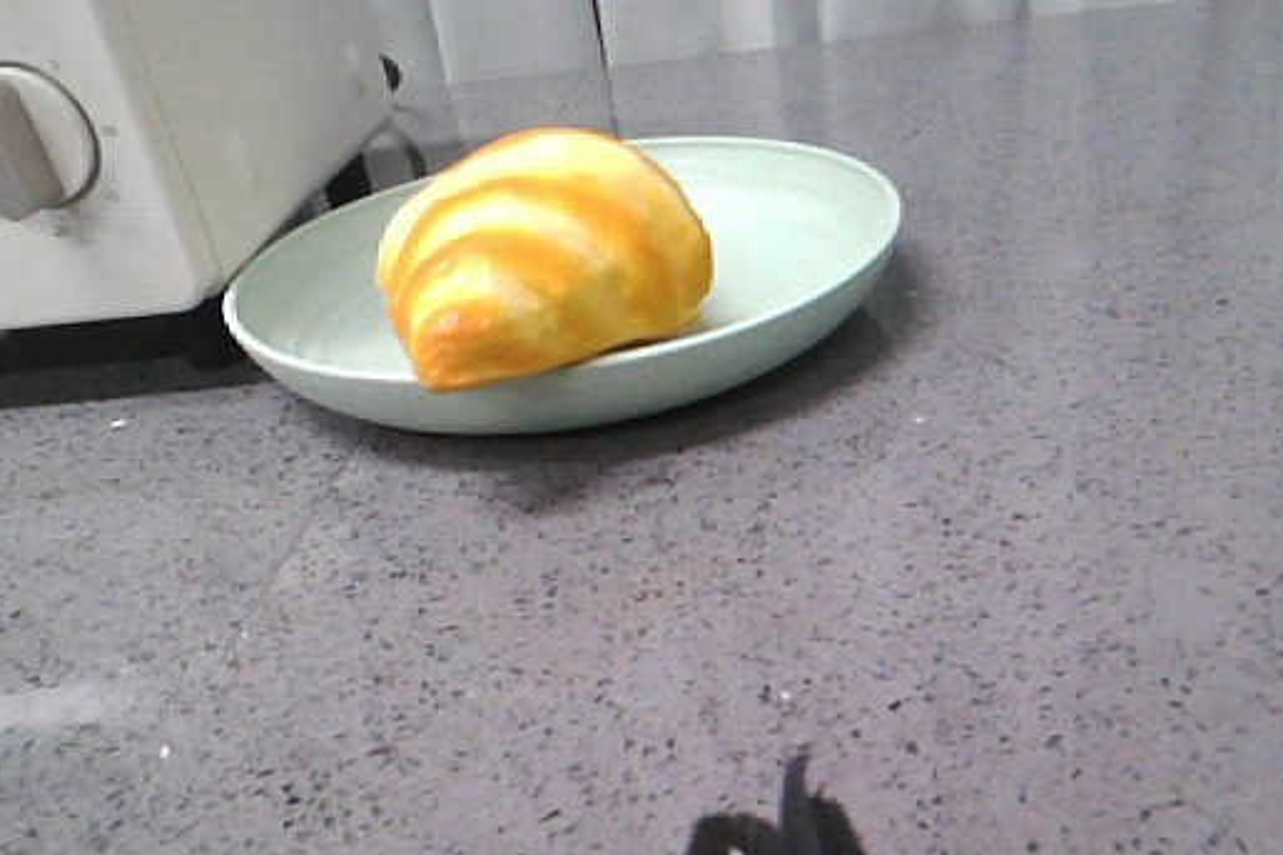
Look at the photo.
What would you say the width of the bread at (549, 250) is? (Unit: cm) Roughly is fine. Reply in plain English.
Measured across, the bread at (549, 250) comes to 8 cm.
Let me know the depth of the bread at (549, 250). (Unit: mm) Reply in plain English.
The distance from the camera to the bread at (549, 250) is 271 mm.
